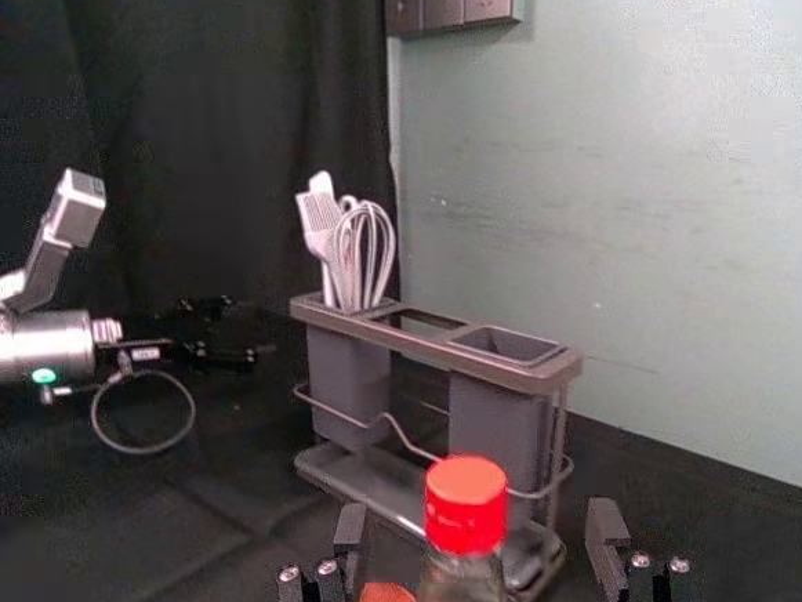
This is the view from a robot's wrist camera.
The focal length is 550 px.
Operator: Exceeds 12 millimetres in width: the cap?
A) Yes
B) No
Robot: A) Yes
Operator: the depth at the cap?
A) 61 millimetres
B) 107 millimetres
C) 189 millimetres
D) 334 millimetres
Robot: C) 189 millimetres
